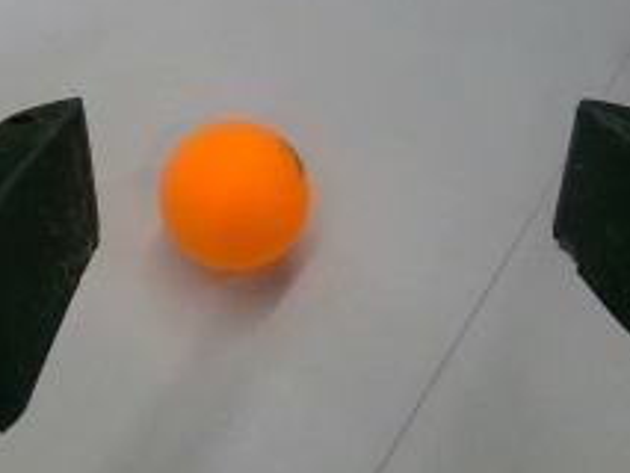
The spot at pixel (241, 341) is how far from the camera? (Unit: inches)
Its depth is about 6.9 in.
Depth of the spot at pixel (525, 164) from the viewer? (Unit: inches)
Maybe 8.9 in.
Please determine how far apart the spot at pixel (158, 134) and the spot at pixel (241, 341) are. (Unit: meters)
It comes to 0.071 m.
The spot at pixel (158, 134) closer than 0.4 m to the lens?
Yes
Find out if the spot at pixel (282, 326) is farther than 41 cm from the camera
No
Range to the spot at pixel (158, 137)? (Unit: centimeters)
Maybe 19.8 cm.
